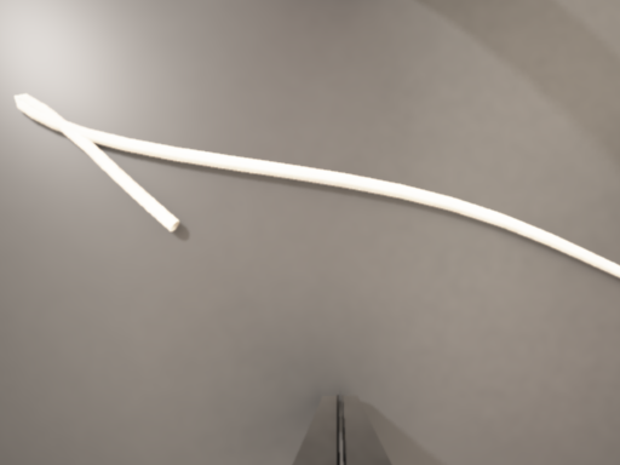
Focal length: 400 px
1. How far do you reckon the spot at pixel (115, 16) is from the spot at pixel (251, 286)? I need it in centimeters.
That's roughly 12.8 cm.
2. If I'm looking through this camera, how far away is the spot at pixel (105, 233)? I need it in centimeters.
I'd say 12.2 cm.
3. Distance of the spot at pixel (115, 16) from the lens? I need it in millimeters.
I'd say 138 mm.
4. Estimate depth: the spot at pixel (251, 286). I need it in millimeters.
121 mm from the camera.
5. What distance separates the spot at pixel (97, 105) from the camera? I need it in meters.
Close to 0.130 m.
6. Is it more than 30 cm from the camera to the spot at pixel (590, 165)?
No.
